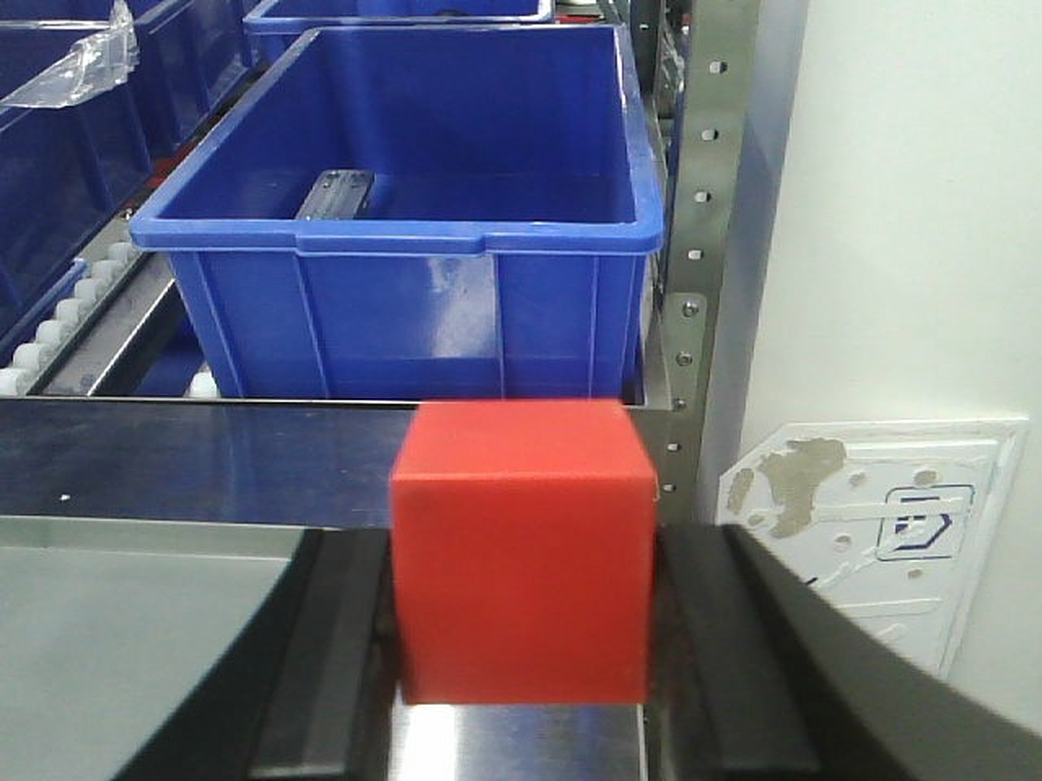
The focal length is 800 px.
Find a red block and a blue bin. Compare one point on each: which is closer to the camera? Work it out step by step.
Red block: at (523, 500), depth: about 9.6 cm
Blue bin: at (485, 275), depth: about 54.3 cm
Depths: 9.6 < 54.3
Answer: red block
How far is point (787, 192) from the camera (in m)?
0.747
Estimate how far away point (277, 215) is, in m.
0.749
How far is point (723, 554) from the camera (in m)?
0.102
